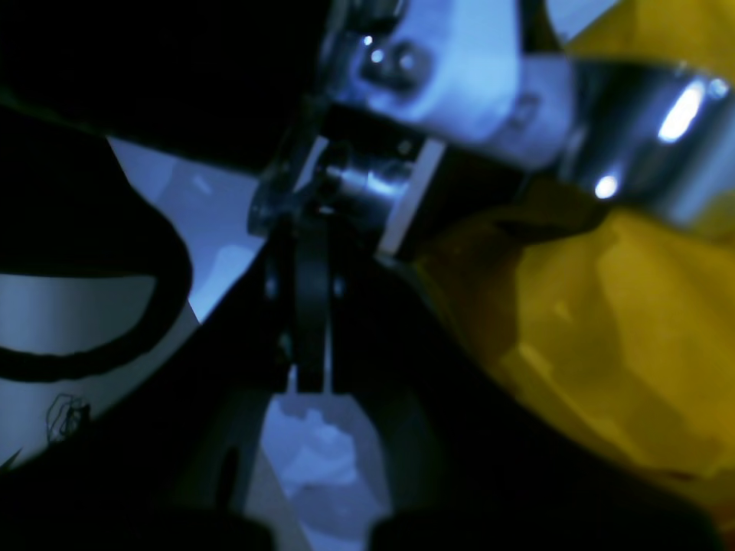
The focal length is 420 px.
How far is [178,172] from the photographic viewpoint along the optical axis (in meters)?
0.234

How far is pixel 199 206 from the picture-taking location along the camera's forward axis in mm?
227

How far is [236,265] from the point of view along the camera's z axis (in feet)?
0.712

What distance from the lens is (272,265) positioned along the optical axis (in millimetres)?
91

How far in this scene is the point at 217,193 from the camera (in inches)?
8.72

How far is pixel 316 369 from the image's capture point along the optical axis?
9.4cm
